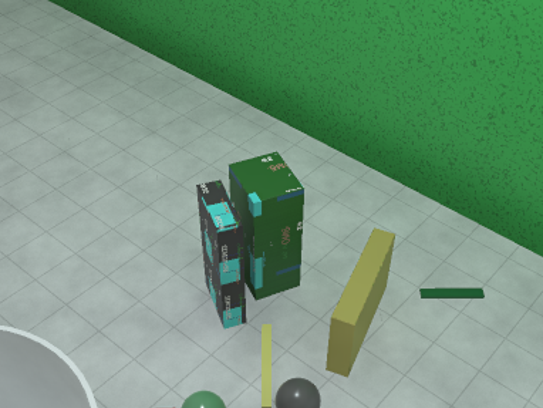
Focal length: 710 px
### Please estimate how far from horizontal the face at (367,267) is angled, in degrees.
0

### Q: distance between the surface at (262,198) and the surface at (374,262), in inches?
5.1

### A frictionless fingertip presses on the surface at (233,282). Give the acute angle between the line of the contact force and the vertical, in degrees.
90

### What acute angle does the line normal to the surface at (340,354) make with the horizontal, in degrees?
0

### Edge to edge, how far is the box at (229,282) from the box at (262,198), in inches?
0.6

